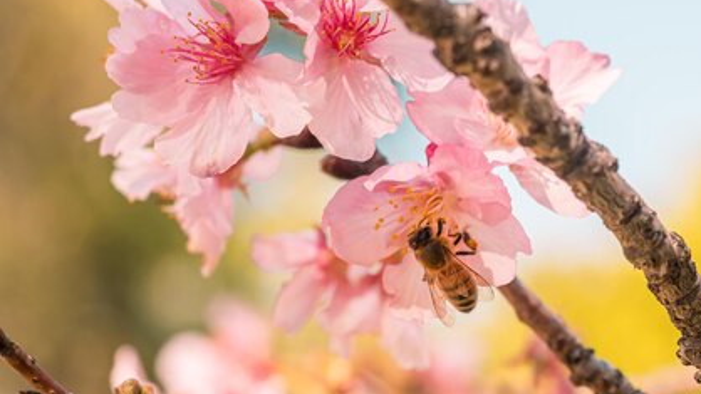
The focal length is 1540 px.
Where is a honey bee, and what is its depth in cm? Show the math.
Position in the image: (448, 269)
Endpoints: (425, 222), (467, 311)
Apparent size = sqrt((467 - 425)^2 + (311 - 222)^2) = 98 px
Actual size ≈ 1.4 cm
Depth = focal length * actual size / apparent size = 1540 * 1.4 / 98 = 22.0 cm
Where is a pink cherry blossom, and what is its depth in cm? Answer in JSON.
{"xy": [349, 39], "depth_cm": 21.6}
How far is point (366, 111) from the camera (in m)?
0.215
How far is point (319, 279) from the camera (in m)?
0.262
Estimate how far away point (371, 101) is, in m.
0.216
